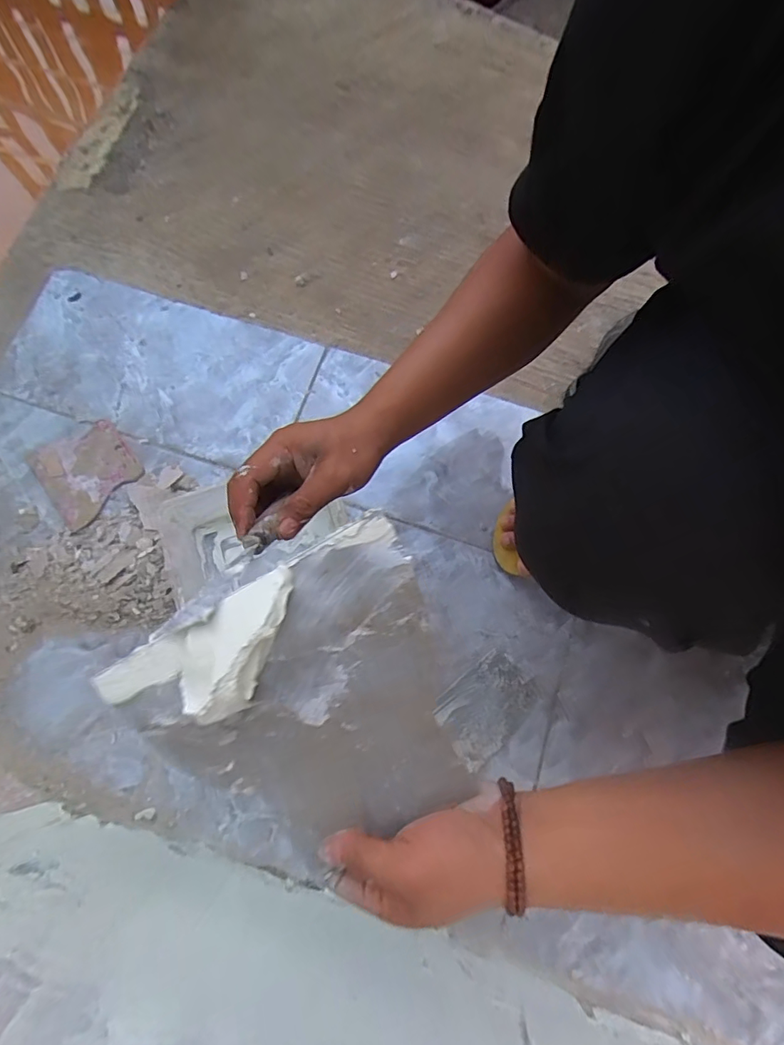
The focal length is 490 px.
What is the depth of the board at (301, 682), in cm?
28.6
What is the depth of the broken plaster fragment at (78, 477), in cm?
61.3
